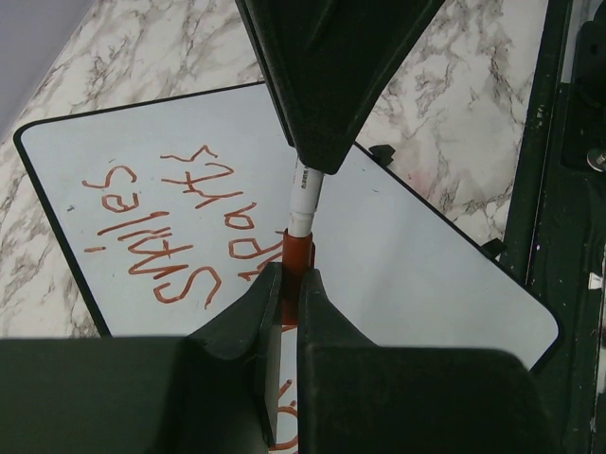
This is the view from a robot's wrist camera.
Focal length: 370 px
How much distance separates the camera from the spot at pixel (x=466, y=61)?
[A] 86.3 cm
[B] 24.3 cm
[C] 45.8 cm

C

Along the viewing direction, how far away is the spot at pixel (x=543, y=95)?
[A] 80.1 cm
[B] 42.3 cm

B

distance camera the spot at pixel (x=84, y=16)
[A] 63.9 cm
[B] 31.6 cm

A

